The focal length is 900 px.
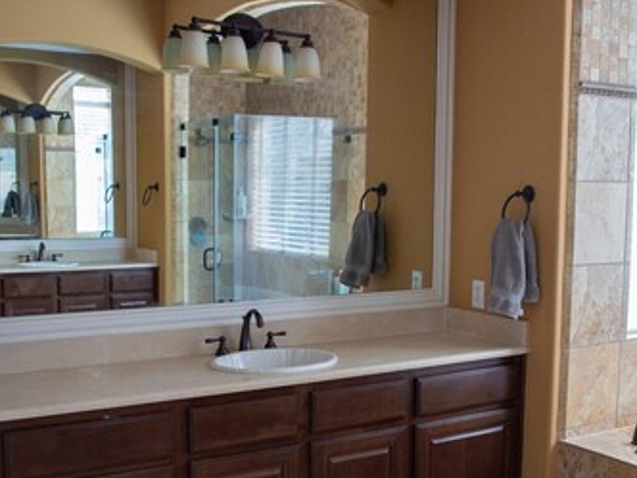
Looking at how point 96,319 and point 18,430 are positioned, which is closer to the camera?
point 18,430

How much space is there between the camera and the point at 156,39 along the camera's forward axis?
3.20 m

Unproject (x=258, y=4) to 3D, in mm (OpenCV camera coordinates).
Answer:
(-225, -878, 3455)

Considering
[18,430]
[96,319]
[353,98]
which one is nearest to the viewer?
[18,430]

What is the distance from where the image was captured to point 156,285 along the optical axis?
3.23 m

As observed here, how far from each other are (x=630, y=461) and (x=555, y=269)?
2.47 ft

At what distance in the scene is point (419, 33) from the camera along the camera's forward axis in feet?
12.4

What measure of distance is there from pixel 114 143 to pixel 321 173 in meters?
0.87

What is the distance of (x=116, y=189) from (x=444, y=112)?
4.74ft

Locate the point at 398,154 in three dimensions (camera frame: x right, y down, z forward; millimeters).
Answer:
(334, -350, 3775)

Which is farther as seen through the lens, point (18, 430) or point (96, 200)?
point (96, 200)

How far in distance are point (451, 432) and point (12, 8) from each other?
212 centimetres

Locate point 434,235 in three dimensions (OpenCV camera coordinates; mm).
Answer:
(497, -15, 3832)

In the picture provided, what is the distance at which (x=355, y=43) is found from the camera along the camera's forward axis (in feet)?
12.1

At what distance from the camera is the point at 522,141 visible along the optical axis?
349 centimetres

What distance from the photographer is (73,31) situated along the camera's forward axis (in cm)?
308

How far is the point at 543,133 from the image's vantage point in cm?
340

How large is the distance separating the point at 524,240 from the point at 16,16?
1.95 meters

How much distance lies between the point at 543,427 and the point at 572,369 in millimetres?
254

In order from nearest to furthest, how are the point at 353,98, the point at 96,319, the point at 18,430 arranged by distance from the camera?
the point at 18,430
the point at 96,319
the point at 353,98

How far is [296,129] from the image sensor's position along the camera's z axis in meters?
3.55

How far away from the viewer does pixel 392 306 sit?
148 inches
